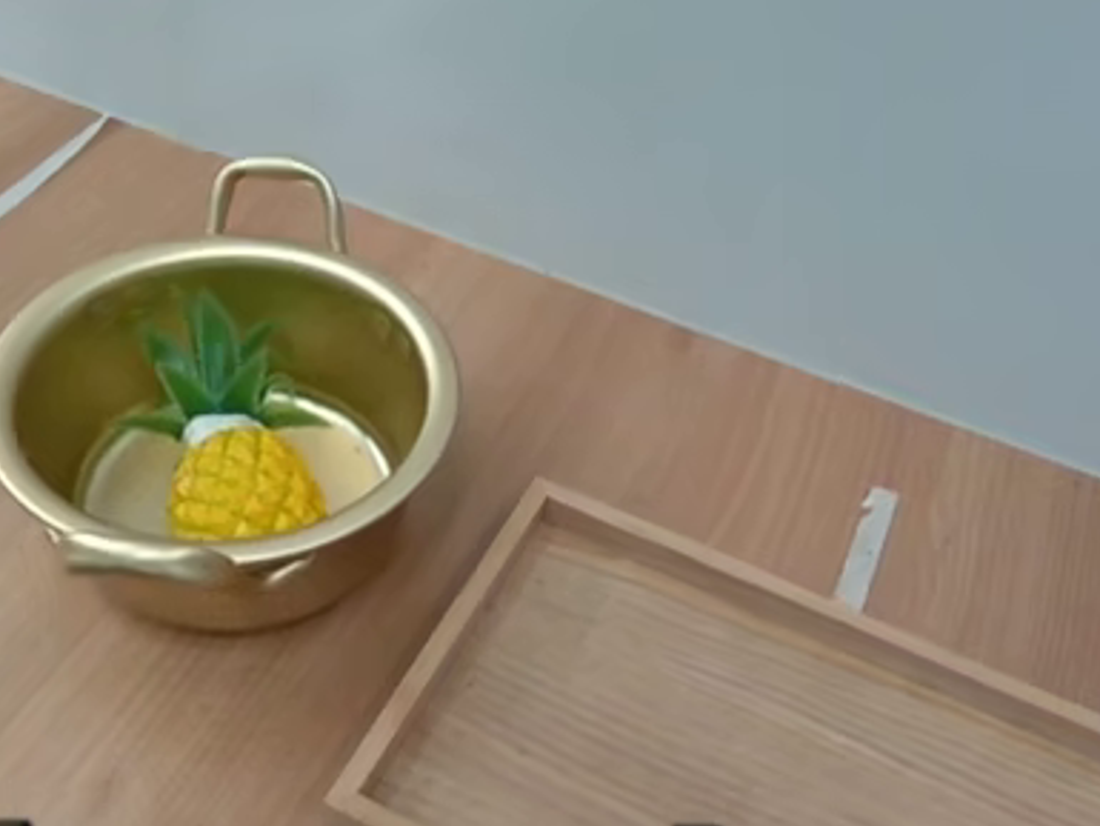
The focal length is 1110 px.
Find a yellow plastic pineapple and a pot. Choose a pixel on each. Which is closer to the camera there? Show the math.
Yellow plastic pineapple: pixel (241, 484), depth ≈ 37.6 cm
Pot: pixel (364, 350), depth ≈ 44.7 cm
Compare the depths: 37.6 < 44.7
Closer: yellow plastic pineapple
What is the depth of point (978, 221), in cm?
43.8
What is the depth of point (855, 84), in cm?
42.2
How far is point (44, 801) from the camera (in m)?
0.36
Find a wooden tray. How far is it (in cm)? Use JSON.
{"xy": [618, 684], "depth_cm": 39.8}
